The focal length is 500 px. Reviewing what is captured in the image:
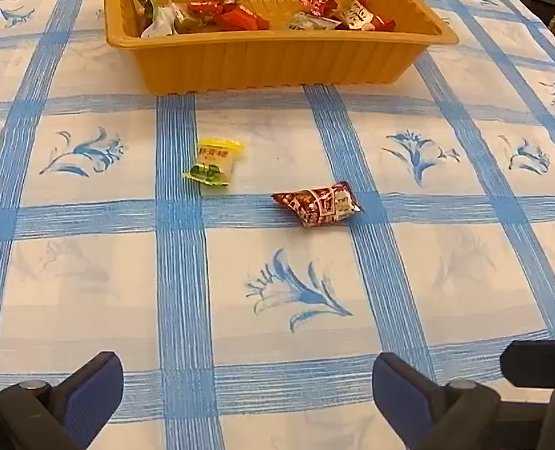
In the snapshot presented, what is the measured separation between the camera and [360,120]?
1.249 feet

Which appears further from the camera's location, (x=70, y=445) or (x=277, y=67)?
(x=277, y=67)

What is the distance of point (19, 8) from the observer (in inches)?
17.45

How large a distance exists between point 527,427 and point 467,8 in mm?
634

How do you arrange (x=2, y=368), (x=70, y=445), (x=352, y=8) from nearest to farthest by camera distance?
(x=70, y=445)
(x=2, y=368)
(x=352, y=8)

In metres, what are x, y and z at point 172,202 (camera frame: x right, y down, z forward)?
(-0.065, -0.014, 0.303)

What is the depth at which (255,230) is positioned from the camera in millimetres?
299

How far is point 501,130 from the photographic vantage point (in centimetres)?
41.0

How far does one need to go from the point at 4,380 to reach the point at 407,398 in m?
0.20

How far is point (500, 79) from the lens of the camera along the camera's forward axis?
0.47 m

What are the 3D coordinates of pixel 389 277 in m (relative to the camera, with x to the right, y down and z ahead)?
(0.067, 0.031, 0.291)

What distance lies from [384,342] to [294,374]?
5.5 centimetres

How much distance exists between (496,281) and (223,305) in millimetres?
178

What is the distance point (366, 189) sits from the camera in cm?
33.4

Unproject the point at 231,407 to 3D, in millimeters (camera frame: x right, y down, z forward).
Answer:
(-22, 89, 228)

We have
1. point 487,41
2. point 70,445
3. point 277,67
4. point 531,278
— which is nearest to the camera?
point 70,445

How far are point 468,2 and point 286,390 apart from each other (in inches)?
23.31

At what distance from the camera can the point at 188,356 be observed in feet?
0.79

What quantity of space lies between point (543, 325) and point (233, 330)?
0.655ft

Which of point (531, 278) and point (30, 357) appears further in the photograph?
point (531, 278)

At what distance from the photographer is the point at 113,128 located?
0.34 metres

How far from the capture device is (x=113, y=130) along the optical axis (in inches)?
13.28

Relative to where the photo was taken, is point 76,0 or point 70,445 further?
point 76,0
